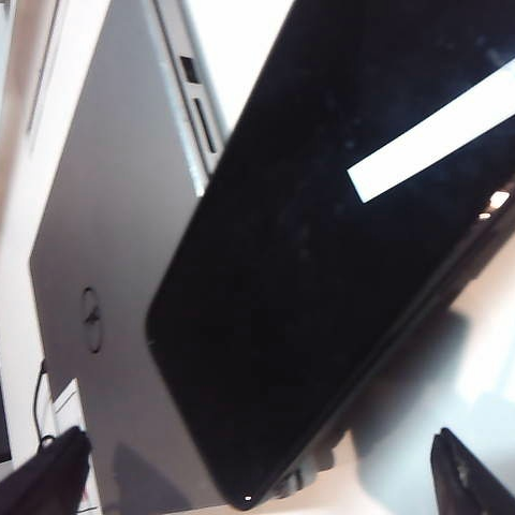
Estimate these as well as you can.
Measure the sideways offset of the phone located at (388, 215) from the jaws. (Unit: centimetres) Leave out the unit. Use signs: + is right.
+2.5
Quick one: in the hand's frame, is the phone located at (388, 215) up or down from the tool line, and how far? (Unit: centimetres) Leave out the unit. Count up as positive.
+3.6
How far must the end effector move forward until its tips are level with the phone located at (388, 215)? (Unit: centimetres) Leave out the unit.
2.8
